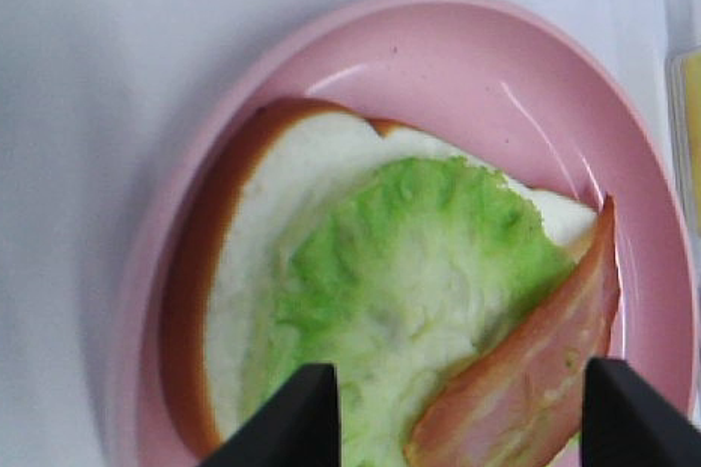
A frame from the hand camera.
the bacon strip at x=506, y=413 z distance from camera: 21.2 centimeters
the bacon strip at x=506, y=413 left or right of hand: right
